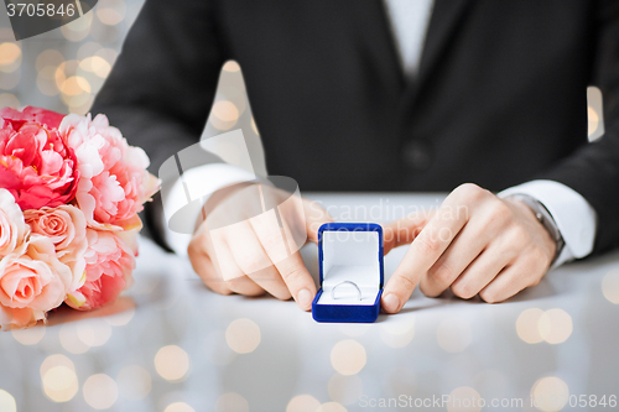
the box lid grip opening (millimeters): 44
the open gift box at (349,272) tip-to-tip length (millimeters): 66
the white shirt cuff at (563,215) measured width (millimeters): 69
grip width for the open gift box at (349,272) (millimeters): 43
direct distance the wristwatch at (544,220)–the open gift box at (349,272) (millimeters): 162
